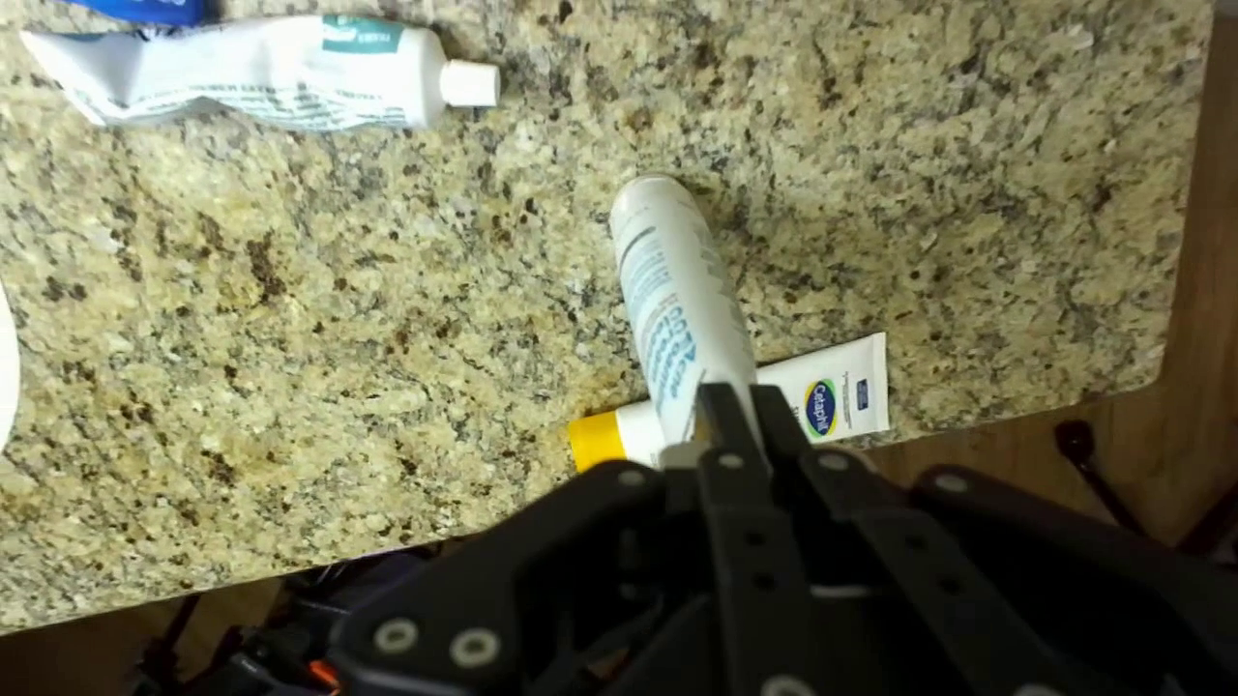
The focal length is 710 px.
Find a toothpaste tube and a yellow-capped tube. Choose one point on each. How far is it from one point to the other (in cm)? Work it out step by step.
Toothpaste tube: at (281, 72), depth ≈ 25.1 cm
Yellow-capped tube: at (841, 388), depth ≈ 35.2 cm
Gap across the image ≈ 25.8 cm
Depth gap = 35.2 − 25.1 = 10.1 cm
Straight-line distance = √(gap across the image² + depth gap²) = √(25.8² + 10.1²) = 27.7 cm
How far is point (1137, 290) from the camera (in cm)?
33.9
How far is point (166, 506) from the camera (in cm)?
39.7
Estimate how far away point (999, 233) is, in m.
0.32
